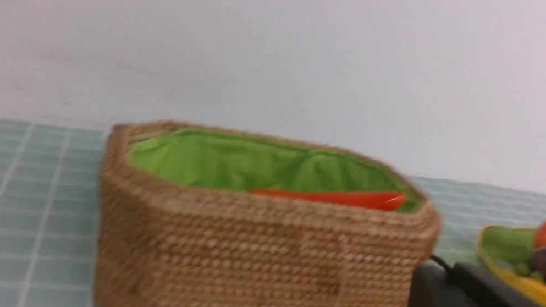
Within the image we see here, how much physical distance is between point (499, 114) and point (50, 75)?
0.681 meters

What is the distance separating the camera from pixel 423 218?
14.81 inches

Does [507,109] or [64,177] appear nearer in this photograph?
[64,177]

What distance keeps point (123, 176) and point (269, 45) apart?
0.409 metres

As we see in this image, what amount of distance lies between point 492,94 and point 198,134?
0.557 meters

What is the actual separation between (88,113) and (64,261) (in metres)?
0.296

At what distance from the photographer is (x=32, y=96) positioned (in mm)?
646

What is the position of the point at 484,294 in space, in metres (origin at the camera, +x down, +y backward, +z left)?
(0.028, -0.100, -0.042)

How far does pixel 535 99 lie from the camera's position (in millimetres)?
833

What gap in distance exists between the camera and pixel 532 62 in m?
0.805

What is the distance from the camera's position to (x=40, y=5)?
1.991ft

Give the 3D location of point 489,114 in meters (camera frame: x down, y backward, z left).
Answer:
(-0.063, -0.821, -0.348)

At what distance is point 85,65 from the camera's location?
2.129 ft

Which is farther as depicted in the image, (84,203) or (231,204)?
(84,203)

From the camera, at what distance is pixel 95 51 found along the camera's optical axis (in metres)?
0.644

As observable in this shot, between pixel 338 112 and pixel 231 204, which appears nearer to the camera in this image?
pixel 231 204

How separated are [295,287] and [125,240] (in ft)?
0.399

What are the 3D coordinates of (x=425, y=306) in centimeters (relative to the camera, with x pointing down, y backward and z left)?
(3.1, -10.2, -3.1)

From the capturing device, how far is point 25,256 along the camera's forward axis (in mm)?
421

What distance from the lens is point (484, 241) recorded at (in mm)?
638

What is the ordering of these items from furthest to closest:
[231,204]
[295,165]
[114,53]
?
[114,53]
[295,165]
[231,204]

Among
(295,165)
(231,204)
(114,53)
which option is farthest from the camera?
(114,53)

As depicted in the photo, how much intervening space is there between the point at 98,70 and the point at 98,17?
0.220 feet
